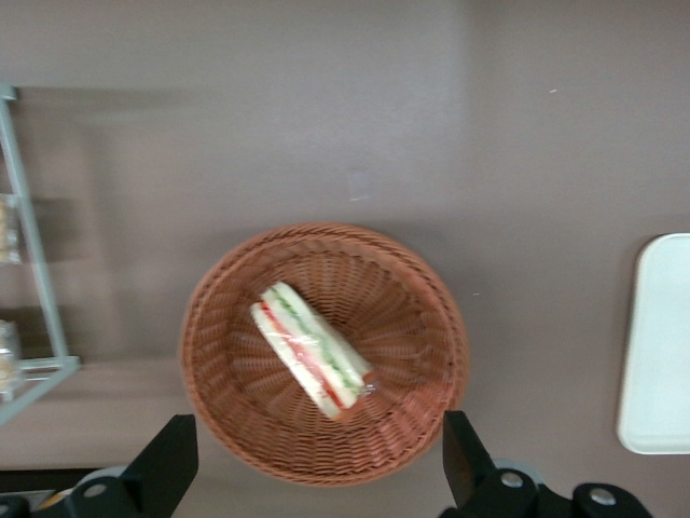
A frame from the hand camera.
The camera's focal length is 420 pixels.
displacement to the round reddish-brown wicker basket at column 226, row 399, fingertip origin, gripper axes Answer: To get to the round reddish-brown wicker basket: 12.4 cm to the left, 15.1 cm down and 29.1 cm forward.
How far from the camera would you say the wrapped triangular sandwich is? Answer: The wrapped triangular sandwich sits about 39.1 cm away.
My fingers vs the wrapped triangular sandwich: how far apart, left to right? Answer: It's 2.1 cm to the left.
